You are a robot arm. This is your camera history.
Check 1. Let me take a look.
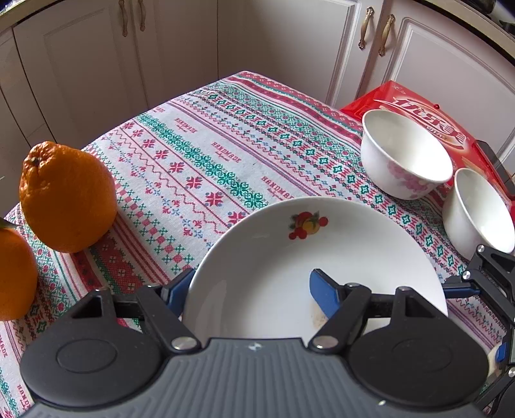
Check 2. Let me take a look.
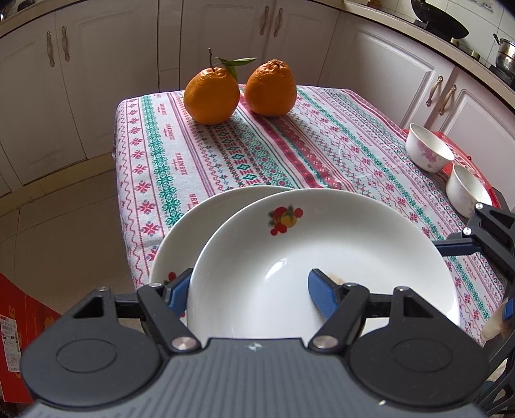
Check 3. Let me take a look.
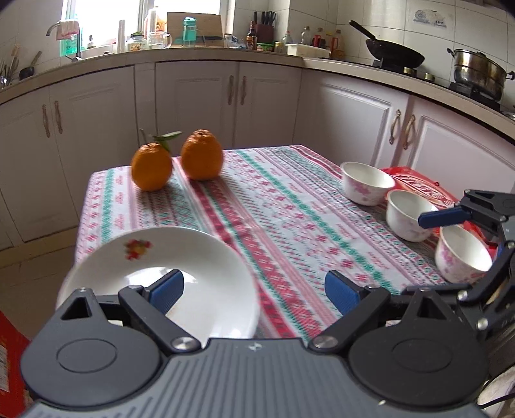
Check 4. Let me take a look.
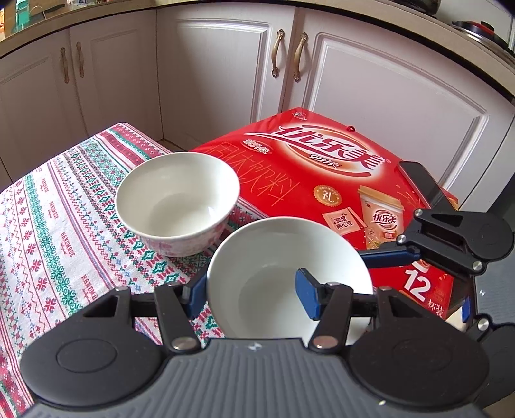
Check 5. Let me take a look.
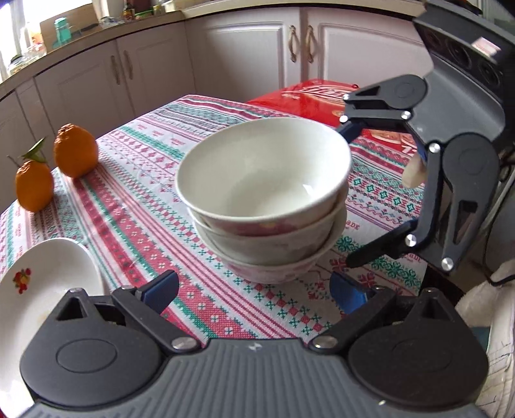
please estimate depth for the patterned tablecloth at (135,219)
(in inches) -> It's 9.7 inches away.
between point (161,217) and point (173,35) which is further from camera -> Point (173,35) is more distant.
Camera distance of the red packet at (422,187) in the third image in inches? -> The depth is 22.3 inches.
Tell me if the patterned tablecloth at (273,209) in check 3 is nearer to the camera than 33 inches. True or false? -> True.
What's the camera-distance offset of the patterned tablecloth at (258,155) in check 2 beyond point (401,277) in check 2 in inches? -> Depth difference is 5.5 inches.
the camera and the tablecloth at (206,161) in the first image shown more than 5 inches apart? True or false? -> True.
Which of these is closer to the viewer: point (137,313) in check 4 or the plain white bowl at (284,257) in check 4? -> Point (137,313) in check 4 is closest.
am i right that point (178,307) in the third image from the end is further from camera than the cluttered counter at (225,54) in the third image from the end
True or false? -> False.
